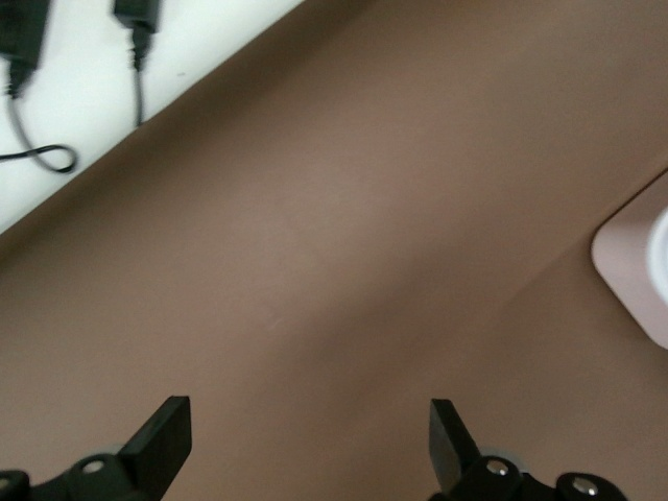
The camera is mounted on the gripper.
For the gripper to line up with the box seen at 638,275, what vertical move in the tool frame is needed? -> The box seen at 638,275 is 19 mm up.
Left/right offset of the box seen at 638,275 with respect to the end effector? -> Should be 323 mm right.
After going 140 mm forward, am I still short of the box seen at 638,275? True or false? -> true
